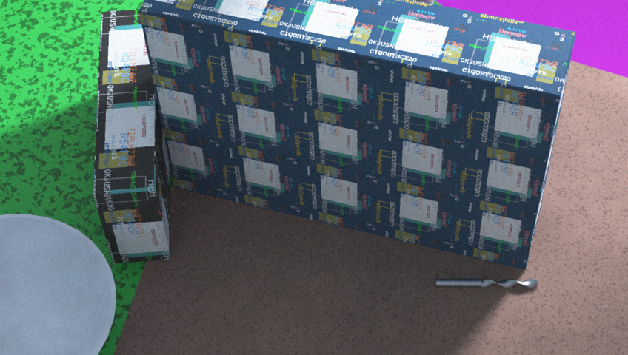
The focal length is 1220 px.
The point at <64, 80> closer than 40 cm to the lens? no
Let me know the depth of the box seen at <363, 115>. It's about 79.2 cm away.
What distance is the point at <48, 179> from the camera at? It's 93.7 cm away.
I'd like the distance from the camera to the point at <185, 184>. I'd estimate 92.0 cm.
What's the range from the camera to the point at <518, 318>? The depth is 85.1 cm.
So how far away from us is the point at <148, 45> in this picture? Its depth is about 80.3 cm.
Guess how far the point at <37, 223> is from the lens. Somewhere near 86.1 cm.
